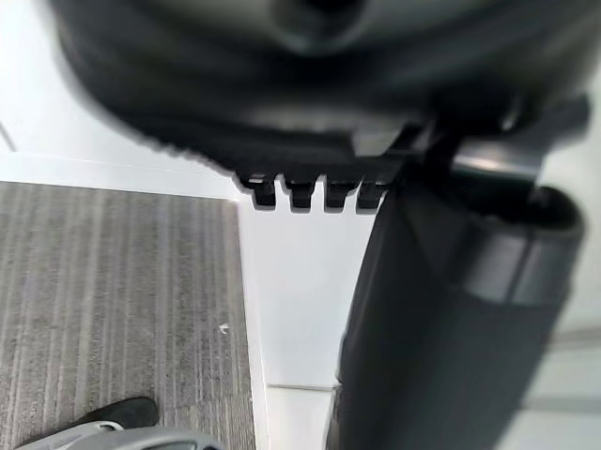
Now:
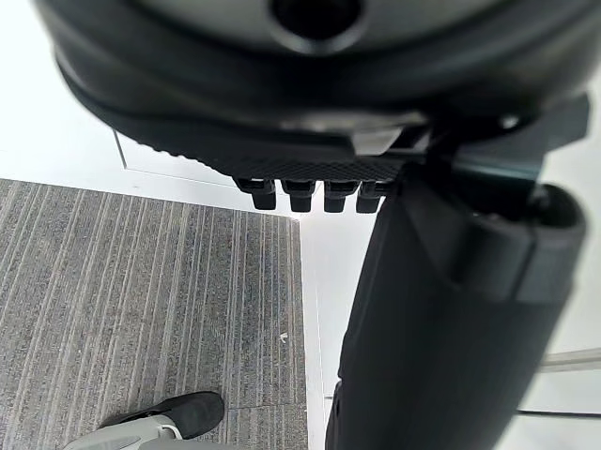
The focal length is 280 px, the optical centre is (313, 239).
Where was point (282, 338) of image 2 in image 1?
[222, 330]
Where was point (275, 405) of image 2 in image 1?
[217, 399]
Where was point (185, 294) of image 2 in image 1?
[104, 293]
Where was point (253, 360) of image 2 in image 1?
[189, 356]
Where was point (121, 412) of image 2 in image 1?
[36, 430]
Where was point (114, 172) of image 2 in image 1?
[4, 157]
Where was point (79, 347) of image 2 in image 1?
out of view
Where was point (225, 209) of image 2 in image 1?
[149, 194]
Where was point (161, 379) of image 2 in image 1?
[81, 388]
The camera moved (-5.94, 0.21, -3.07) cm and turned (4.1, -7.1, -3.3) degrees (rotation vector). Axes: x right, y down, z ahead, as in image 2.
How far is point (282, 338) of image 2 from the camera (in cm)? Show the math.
Match in image 1: (222, 330)
Lens distortion: small
Corrected for the turn = (222, 330) rotated by (-4.1, 7.1, 3.3) degrees = (252, 345)
Disparity in x = 252 - 282 = -30 px
Pixels from centre = 252 - 313 = -61 px
Depth = (focal length · move right - pixels from centre · move ahead) / disparity = (280 · (-5.94) - (-61) · (-3.07)) / (-30) = (-1663.2 - 187.27) / (-30) = -1850.47 / (-30) = 61.7 cm
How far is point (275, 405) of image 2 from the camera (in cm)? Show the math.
Match in image 1: (217, 399)
Lens distortion: small
Corrected for the turn = (217, 399) rotated by (-4.1, 7.1, 3.3) degrees = (242, 415)
Disparity in x = 242 - 275 = -33 px
Pixels from centre = 242 - 313 = -71 px
Depth = (focal length · move right - pixels from centre · move ahead) / disparity = (280 · (-5.94) - (-71) · (-3.07)) / (-33) = (-1663.2 - 217.97) / (-33) = -1881.17 / (-33) = 57.0 cm
